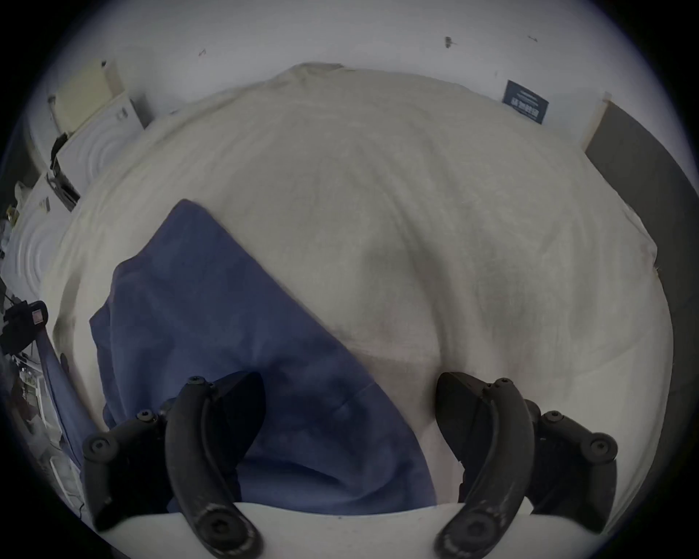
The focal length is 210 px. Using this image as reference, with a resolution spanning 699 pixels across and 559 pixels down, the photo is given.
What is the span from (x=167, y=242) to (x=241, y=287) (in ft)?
0.30

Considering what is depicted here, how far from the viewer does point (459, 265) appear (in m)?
0.10

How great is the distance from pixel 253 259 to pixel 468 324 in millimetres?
120

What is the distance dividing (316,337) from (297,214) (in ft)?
0.25

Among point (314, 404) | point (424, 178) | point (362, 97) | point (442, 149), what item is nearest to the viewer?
point (314, 404)

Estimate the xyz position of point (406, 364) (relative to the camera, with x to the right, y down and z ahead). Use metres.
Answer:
(0.025, 0.037, 0.085)

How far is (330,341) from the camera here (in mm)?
91

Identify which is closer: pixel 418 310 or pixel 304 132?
pixel 418 310

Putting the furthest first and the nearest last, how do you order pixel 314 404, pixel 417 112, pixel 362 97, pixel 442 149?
pixel 362 97, pixel 417 112, pixel 442 149, pixel 314 404

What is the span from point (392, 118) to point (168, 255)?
262 mm

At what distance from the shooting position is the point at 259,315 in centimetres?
9.6

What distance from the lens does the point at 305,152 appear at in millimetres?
155

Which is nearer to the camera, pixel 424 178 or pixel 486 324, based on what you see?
pixel 486 324

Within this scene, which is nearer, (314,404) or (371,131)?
(314,404)

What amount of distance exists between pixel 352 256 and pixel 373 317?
3.5 cm

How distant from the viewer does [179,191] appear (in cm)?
14.4

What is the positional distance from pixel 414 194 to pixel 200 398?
0.16 meters

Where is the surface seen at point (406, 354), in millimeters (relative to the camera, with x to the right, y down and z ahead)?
(26, 33, 87)

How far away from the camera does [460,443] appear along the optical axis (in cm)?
6.1

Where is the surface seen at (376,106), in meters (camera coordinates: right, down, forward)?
(0.036, -0.229, 0.209)

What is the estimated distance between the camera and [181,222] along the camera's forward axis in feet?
0.41

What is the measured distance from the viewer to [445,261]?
0.11 meters

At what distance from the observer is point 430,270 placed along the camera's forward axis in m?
0.10
